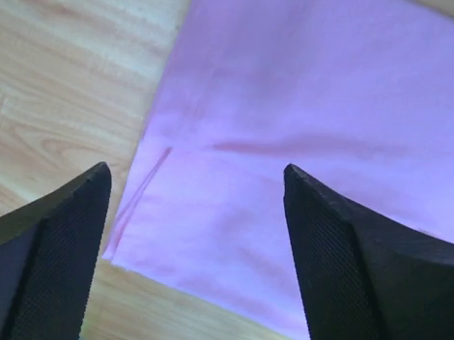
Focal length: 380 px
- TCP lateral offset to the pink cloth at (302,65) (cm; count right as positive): 5.4
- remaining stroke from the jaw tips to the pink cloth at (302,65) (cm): 6.8
